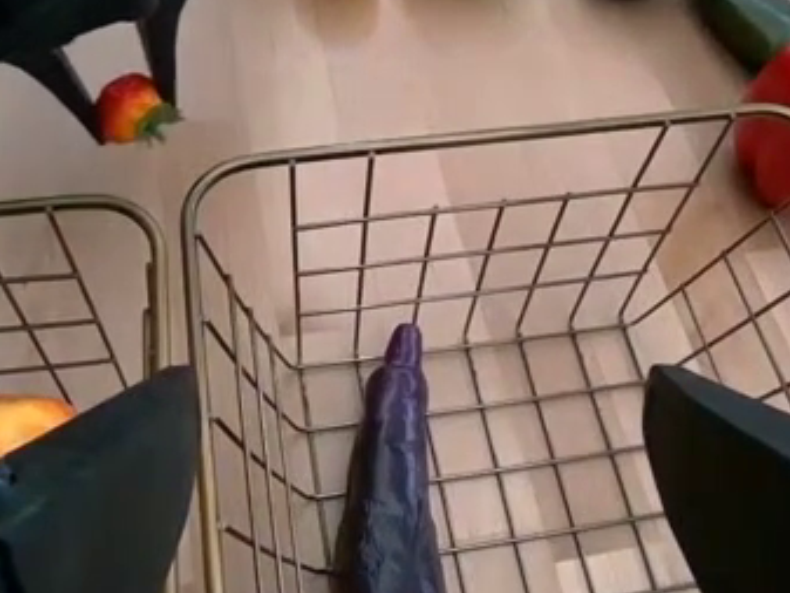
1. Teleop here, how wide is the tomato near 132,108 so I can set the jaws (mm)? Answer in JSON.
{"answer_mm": 34}
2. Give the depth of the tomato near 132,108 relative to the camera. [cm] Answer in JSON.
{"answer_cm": 34.2}
